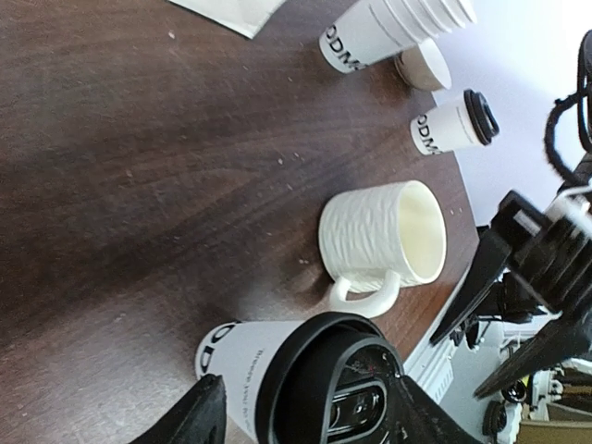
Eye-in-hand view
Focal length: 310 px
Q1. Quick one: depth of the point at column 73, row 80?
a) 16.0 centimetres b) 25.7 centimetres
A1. a

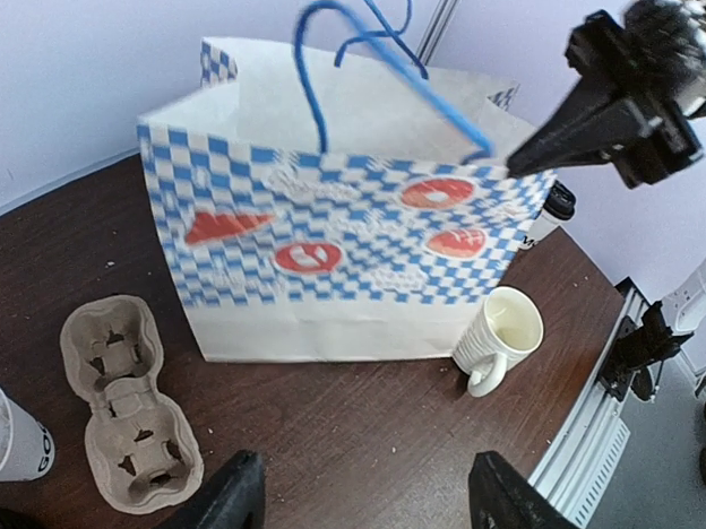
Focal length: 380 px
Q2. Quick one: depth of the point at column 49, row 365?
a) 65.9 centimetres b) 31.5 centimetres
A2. b

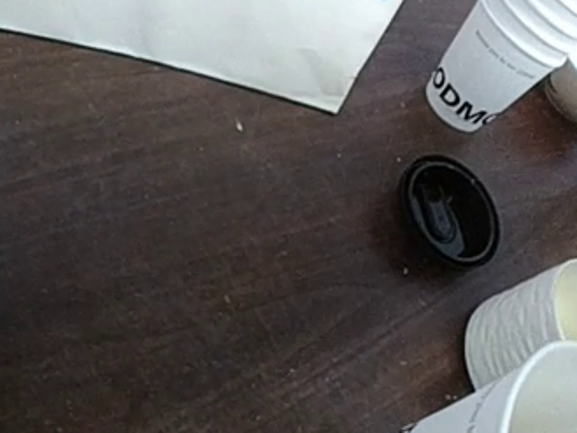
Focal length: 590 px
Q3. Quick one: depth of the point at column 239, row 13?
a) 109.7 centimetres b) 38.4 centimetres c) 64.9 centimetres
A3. b

